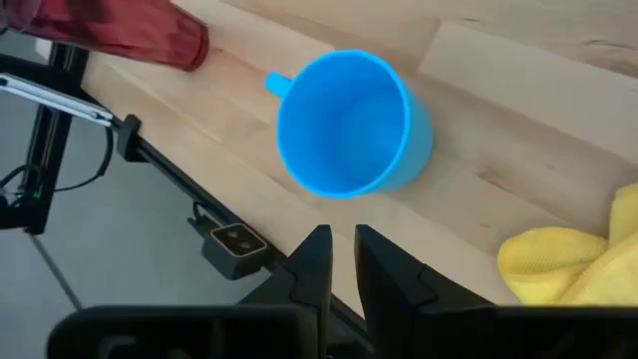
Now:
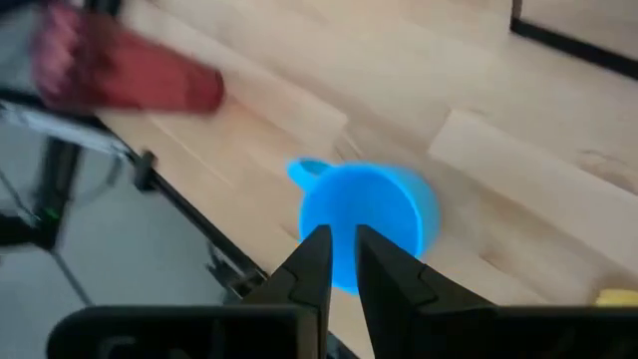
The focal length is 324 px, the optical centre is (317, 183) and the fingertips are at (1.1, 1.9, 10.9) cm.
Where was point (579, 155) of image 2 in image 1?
[581, 47]
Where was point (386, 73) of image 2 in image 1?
out of view
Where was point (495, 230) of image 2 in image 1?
[494, 144]
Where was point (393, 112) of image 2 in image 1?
[379, 34]
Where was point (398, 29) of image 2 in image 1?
out of view
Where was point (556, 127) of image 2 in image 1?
[554, 21]
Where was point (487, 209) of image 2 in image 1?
[485, 123]
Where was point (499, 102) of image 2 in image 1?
[491, 6]
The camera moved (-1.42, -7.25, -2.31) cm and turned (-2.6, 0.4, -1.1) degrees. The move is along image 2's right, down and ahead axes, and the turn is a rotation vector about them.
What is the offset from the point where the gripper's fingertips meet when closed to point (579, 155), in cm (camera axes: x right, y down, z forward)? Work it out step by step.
Same point in image 1: (581, 47)
Lens distortion: small
With the camera's turn undone = (581, 47) rotated by (2.6, -0.4, 1.1) degrees = (585, 35)
Disparity in y = 35 - 155 = -120 px
Pixels from centre = 35 - 183 = -148 px
Depth = (focal length * move down - pixels from centre * move ahead) / disparity = (324 * (-7.25) - (-148) * (-2.31)) / (-120) = (-2349 - 341.88) / (-120) = -2690.88 / (-120) = 22.4 cm
Right of the camera ≈ 18.4 cm
Down from the camera ≈ -2.0 cm
From the fingertips = (right, down, depth) - fingertips = (18.4, -2.0, 22.4) - (1.1, 1.9, 10.9) = (17.3, -3.9, 11.5) cm
Would the fingertips close on that exact spot? no
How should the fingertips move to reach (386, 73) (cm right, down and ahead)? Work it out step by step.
Same point in image 1: out of view, so can't triangulate
Depth by eye ≈ 29.0 cm
Right of the camera = (x - centre x) * depth / focal length = (386 - 317) * 29.0 / 324 = 6.2 cm
Down from the camera = (y - centre y) * depth / focal length = (73 - 183) * 29.0 / 324 = -9.8 cm
From the fingertips = (right, down, depth) - fingertips = (6.2, -9.8, 29.0) - (1.1, 1.9, 10.9) = (5.1, -11.7, 18.1) cm
Would the fingertips close on that exact spot? no
